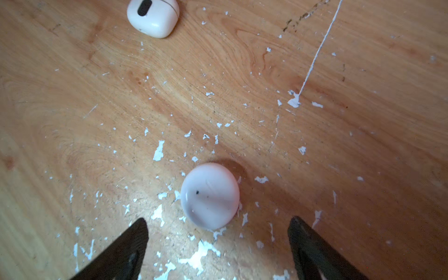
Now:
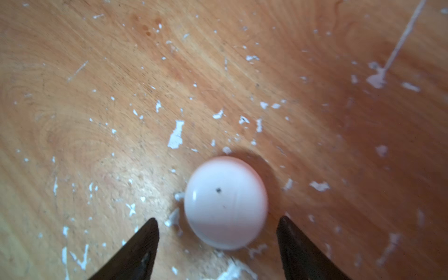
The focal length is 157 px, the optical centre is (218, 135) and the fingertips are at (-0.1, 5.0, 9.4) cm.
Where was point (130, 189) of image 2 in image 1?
[126, 193]
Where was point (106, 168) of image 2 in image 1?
[108, 179]
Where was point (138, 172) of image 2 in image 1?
[132, 180]
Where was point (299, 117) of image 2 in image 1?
[243, 131]
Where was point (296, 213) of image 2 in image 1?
[247, 201]
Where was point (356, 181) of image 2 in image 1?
[287, 174]
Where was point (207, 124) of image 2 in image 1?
[180, 141]
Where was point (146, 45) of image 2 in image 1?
[137, 90]
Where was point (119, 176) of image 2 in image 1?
[118, 184]
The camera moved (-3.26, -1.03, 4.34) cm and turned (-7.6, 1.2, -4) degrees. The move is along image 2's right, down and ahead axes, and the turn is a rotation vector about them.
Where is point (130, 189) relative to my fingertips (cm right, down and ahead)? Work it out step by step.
Same point in image 1: (126, 193)
Lens distortion: small
Without the rotation = (126, 193) rotated by (7.6, -1.2, 4) degrees = (122, 164)
Disparity in y = 164 - 189 = -25 px
Pixels from centre = 164 - 135 = 29 px
Depth = (focal length × move down - pixels from centre × move ahead) / disparity = (157 × (-1.03) - 29 × 4.34) / (-25) = (-161.71 - 125.86) / (-25) = -287.57 / (-25) = 11.5 cm
Right of the camera ≈ -6.4 cm
Down from the camera ≈ 3.7 cm
From the fingertips = (right, down, depth) - fingertips = (-6.4, 3.7, 11.5) - (-0.1, 5.0, 9.4) = (-6.3, -1.3, 2.1) cm
Would the fingertips close on that exact spot? no
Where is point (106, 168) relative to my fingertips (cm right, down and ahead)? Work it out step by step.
Same point in image 1: (108, 179)
Lens distortion: small, but non-square pixels can throw off triangulation
Depth ≈ 11.6 cm
Right of the camera = (x - centre x) × depth / focal length = (106 - 218) × 11.6 / 157 = -8.3 cm
Down from the camera = (y - centre y) × depth / focal length = (168 - 135) × 11.6 / 157 = 2.4 cm
From the fingertips = (right, down, depth) - fingertips = (-8.3, 2.4, 11.6) - (-0.1, 5.0, 9.4) = (-8.2, -2.6, 2.2) cm
Would the fingertips close on that exact spot? no
